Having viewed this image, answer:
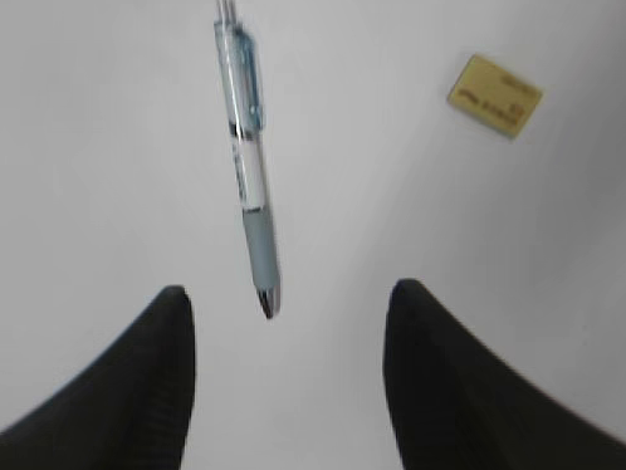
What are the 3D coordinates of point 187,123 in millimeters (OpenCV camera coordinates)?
(-58, -51, 280)

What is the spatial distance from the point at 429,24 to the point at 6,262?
23.6cm

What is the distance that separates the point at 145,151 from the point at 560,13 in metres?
0.189

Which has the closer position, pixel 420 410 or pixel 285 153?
pixel 420 410

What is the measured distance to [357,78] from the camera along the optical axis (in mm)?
265

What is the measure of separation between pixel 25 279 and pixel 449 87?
229 mm

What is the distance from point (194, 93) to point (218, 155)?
0.030m

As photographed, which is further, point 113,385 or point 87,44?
point 87,44

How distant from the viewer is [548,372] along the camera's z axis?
11.40 inches

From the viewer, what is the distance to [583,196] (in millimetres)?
266

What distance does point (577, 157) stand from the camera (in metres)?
0.262

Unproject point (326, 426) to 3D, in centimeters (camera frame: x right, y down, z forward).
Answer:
(0.6, 9.5, 31.4)

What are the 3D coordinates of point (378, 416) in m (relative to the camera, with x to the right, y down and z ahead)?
(0.032, 0.088, 0.308)

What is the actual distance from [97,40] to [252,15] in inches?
2.87

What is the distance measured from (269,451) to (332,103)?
18.0 cm

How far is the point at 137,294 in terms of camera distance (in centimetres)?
30.9

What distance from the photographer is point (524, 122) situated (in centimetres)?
25.1

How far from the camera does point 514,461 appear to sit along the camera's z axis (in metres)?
0.067

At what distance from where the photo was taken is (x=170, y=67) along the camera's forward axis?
10.78 inches

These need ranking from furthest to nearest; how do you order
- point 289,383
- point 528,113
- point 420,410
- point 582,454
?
point 289,383 > point 528,113 > point 420,410 > point 582,454

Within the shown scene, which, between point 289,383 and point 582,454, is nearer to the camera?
point 582,454

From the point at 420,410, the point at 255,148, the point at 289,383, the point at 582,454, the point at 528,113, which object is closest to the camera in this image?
the point at 582,454

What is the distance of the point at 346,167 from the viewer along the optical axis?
0.276 m
